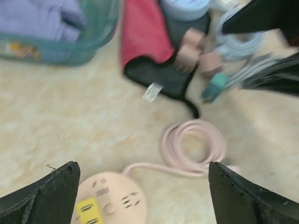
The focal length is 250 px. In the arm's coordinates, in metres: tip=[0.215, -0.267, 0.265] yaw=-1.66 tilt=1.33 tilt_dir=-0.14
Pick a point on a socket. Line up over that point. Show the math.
Socket: at (117, 212)
Spot straight below the gripper: (112, 218)
Error right in the image ≈ 0.007 m
Error up in the image ≈ 0.009 m
Image right, in the arm's axes = (cos(yaw), sin(yaw)) = (cos(-1.66), sin(-1.66)) = (-0.089, -0.996)
Image up, in the arm's axes = (-sin(yaw), cos(yaw)) = (0.996, -0.089)
Move = error right * image right + error up * image up = 0.007 * (-0.089, -0.996) + 0.009 * (0.996, -0.089) = (0.008, -0.008) m
New position = tip + move = (0.215, -0.267) + (0.008, -0.008) = (0.223, -0.275) m
Distance to move = sqrt(0.008^2 + (-0.008)^2) = 0.011 m
Lined up already (within 0.02 m)? 0.011 < 0.02, so yes
